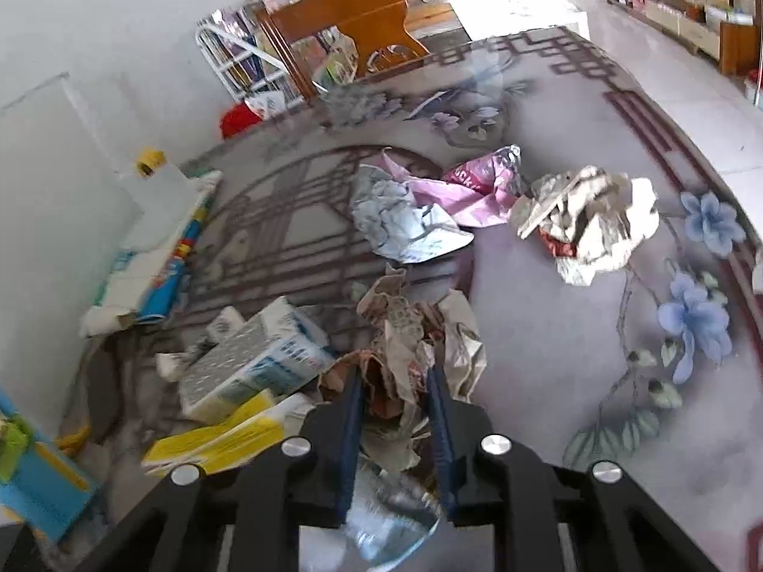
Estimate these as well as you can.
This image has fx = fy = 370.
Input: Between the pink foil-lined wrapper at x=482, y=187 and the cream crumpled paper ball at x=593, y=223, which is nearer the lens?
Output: the cream crumpled paper ball
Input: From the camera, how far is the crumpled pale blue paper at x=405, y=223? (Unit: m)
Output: 0.253 m
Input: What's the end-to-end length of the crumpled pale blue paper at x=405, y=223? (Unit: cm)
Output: 8.3 cm
